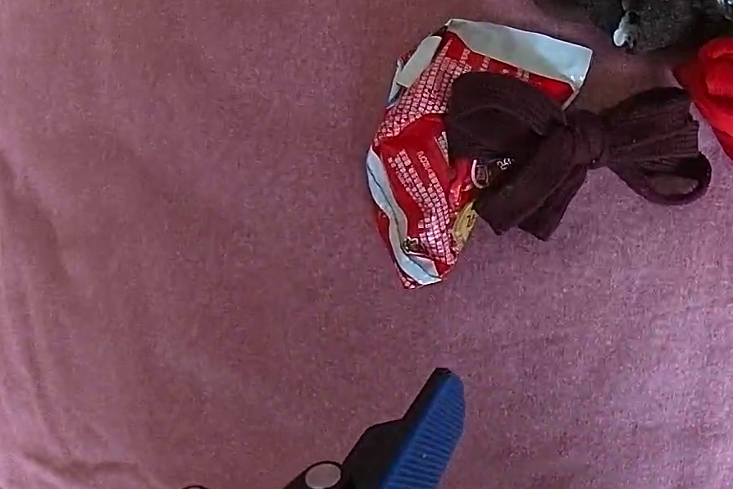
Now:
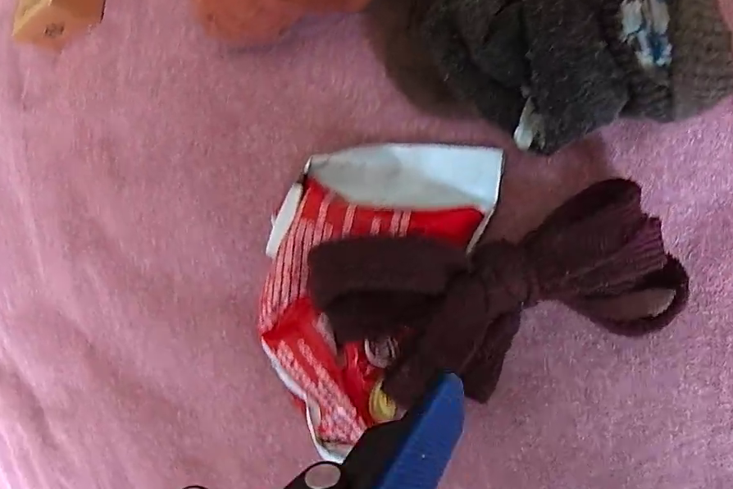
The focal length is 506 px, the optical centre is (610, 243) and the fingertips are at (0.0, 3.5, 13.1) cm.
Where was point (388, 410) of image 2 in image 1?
[466, 235]
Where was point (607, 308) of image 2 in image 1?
[648, 184]
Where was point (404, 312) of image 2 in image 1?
[512, 144]
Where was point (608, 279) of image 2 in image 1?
[664, 154]
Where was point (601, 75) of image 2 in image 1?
[686, 4]
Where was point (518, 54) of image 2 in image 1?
out of view
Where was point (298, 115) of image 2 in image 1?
out of view
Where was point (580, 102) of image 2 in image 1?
[670, 19]
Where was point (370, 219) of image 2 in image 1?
[500, 68]
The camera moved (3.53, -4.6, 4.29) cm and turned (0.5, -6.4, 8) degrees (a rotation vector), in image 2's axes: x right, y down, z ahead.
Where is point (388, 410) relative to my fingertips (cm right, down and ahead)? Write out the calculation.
Match in image 1: (466, 235)
Lens distortion: too large to triangulate
Depth ≈ 12.3 cm
Right of the camera ≈ -6.1 cm
Down from the camera ≈ 4.6 cm
Offset = (right, down, depth) - fingertips = (-6.1, 4.6, 12.3) - (0.0, 3.5, 13.1) = (-6.1, 1.1, -0.8) cm
Is that point where the fingertips would close? no
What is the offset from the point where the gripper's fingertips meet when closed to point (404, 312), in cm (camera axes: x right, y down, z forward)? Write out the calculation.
Match in image 1: (512, 144)
Lens distortion: small
With the camera's turn undone = (512, 144) rotated by (-0.5, 6.4, -8) degrees = (557, 161)
Shift in x = 557 - 404 = 153 px
Pixels from centre = 557 - 610 = -53 px
Depth = (focal length · move right - pixels from centre · move ahead) / shift = (506 · 3.53 - (-53) · 4.29) / 153 = (1786.18 - (-227.37)) / 153 = 2013.55 / 153 = 13.2 cm
Right of the camera ≈ -5.7 cm
Down from the camera ≈ 1.9 cm
Offset = (right, down, depth) - fingertips = (-5.7, 1.9, 13.2) - (0.0, 3.5, 13.1) = (-5.7, -1.6, 0.1) cm
Is that point where the fingertips would close? no
